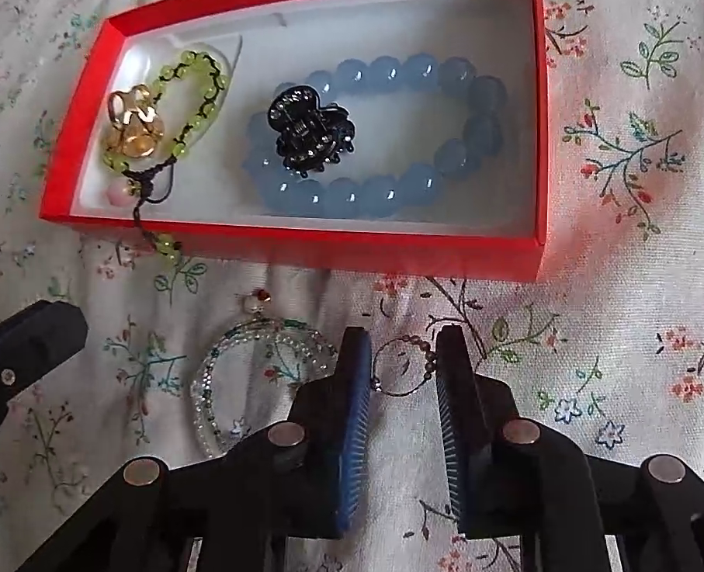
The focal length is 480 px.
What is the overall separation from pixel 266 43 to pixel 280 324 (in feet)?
0.348

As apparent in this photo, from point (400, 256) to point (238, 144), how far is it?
0.070m

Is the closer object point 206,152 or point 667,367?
point 667,367

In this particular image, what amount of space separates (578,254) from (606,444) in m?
0.065

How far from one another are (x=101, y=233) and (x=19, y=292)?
110mm

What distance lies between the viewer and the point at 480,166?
119 millimetres

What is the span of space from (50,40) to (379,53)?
0.275 meters

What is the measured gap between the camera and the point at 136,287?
0.664 ft

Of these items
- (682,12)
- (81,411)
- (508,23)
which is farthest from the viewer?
(81,411)

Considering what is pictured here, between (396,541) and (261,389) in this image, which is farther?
(261,389)

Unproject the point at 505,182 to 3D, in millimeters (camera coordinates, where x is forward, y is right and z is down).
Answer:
(116, 39, -26)

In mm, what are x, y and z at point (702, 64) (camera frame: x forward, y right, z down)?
(137, 139, -85)

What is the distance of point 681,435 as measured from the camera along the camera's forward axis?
127 millimetres

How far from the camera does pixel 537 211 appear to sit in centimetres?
9.9

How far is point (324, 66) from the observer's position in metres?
0.148

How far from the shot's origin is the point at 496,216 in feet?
0.379

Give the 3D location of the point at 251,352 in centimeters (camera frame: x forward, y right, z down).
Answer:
(18.3, -4.0, 2.7)

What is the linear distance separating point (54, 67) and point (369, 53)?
24.2 cm

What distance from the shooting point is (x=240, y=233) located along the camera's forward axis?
0.127 m

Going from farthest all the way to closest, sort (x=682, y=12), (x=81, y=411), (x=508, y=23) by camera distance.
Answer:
(x=81, y=411), (x=682, y=12), (x=508, y=23)

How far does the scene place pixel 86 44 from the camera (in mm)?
244

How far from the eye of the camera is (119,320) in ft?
0.665

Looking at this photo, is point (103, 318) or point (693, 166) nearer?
point (693, 166)
